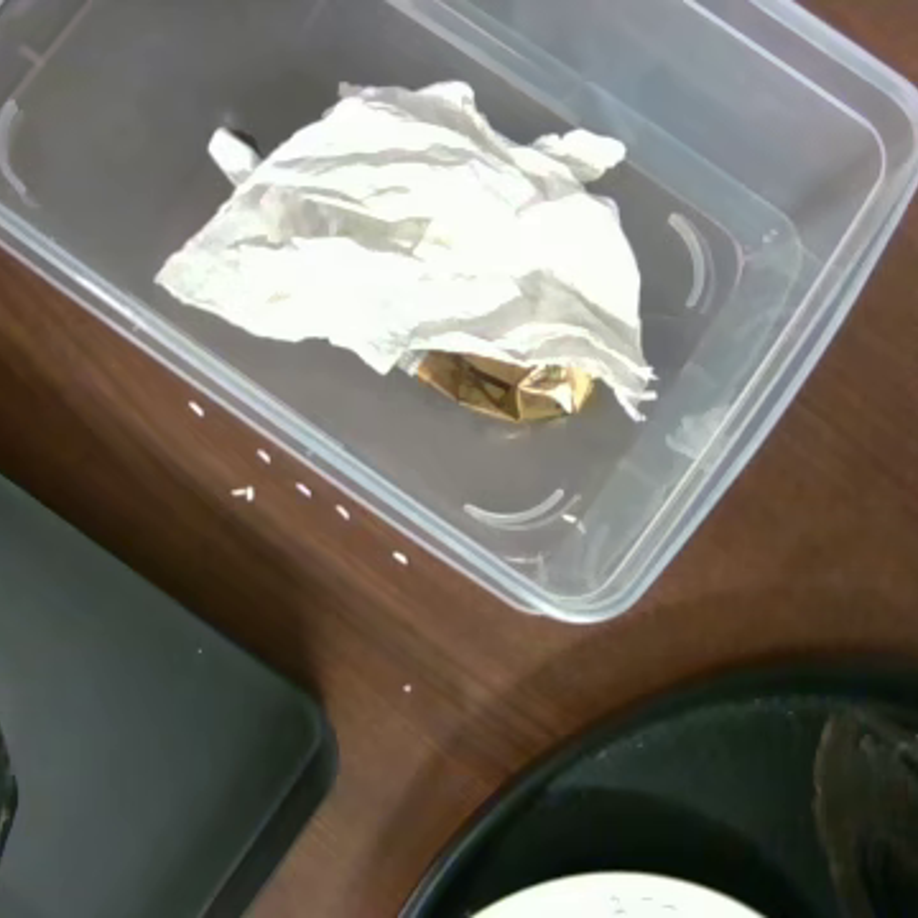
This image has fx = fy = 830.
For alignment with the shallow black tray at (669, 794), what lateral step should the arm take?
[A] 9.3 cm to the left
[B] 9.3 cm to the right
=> [B] 9.3 cm to the right
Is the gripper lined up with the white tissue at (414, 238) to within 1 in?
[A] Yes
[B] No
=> [A] Yes
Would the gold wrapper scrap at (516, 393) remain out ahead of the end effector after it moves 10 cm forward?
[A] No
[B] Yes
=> [B] Yes
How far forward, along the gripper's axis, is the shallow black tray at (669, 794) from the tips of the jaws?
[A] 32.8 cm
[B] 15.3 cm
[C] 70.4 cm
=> [B] 15.3 cm
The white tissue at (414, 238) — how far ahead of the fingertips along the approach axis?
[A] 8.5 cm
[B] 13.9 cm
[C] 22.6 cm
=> [C] 22.6 cm
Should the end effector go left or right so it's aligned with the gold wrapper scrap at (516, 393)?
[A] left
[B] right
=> [B] right
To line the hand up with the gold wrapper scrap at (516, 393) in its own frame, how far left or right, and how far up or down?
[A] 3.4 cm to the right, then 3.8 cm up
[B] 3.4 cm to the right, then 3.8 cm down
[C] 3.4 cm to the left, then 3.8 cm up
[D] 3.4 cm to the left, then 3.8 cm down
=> [B] 3.4 cm to the right, then 3.8 cm down
